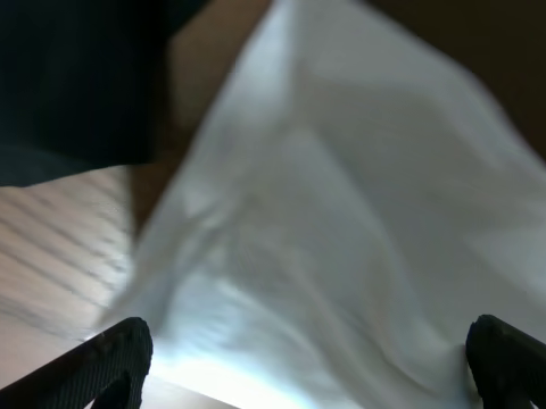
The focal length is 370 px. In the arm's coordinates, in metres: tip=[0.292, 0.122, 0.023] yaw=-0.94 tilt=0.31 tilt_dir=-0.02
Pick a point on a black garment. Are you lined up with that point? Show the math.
Black garment: pixel (51, 60)
Going straight down, the gripper lands at: (289, 281)
Offset right in the image ≈ -0.054 m
Offset up in the image ≈ 0.067 m
Image right, in the arm's axes = (cos(yaw), sin(yaw)) = (cos(-0.94), sin(-0.94)) = (0.590, -0.808)
Image up, in the arm's axes = (-sin(yaw), cos(yaw)) = (0.808, 0.590)
Move = offset right × image right + offset up × image up = -0.054 × (0.590, -0.808) + 0.067 × (0.808, 0.590) = (0.022, 0.083) m
Target = tip + move = (0.292, 0.122) + (0.022, 0.083) = (0.314, 0.205) m
Distance to move = √(0.022² + 0.083²) = 0.086 m
Lined up (within 0.02 m)? 0.086 ≥ 0.02, so no
